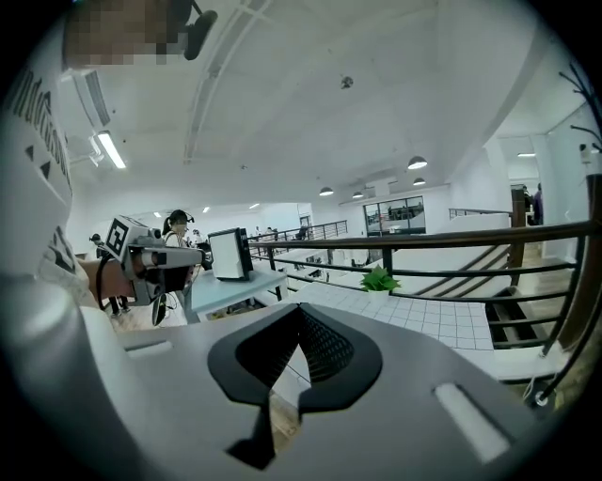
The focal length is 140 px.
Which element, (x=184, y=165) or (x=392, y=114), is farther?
(x=184, y=165)

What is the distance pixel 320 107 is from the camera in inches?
95.25

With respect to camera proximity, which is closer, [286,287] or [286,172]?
[286,287]

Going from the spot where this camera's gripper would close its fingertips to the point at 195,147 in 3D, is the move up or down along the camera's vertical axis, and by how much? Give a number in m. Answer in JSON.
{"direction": "up", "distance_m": 2.084}

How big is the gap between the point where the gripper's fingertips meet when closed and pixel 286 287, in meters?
1.242

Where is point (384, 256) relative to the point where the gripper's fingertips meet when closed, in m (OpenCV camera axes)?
(0.540, 0.101, 0.737)

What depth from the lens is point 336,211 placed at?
7.002 m

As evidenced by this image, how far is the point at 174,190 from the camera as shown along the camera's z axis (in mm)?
2910

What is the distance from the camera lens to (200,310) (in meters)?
0.758

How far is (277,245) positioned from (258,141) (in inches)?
124.56

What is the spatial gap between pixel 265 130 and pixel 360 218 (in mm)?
6237

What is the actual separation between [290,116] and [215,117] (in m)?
1.575

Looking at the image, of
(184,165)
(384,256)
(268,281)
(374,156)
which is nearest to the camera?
(384,256)

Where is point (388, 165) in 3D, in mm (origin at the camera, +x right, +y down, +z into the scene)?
(3613, -2847, 5061)

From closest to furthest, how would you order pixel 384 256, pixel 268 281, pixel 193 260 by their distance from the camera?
1. pixel 193 260
2. pixel 384 256
3. pixel 268 281

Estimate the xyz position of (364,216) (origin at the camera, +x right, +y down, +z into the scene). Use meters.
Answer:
(3.343, -0.923, 7.266)

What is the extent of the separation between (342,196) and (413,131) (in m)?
4.448

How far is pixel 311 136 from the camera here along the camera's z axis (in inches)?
134.31

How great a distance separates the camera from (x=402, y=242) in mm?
742

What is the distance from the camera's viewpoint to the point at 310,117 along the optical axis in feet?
8.924

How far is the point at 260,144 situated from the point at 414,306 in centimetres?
432.2

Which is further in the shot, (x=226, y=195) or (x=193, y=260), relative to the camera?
(x=226, y=195)

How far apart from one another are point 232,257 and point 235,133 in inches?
127.29

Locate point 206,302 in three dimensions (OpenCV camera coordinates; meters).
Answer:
(-0.664, 0.480, 0.806)

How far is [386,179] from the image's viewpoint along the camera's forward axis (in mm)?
5601

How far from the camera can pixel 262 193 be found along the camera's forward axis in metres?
4.543

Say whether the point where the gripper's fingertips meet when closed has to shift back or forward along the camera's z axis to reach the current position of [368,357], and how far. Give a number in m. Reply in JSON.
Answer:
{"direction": "back", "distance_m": 0.066}
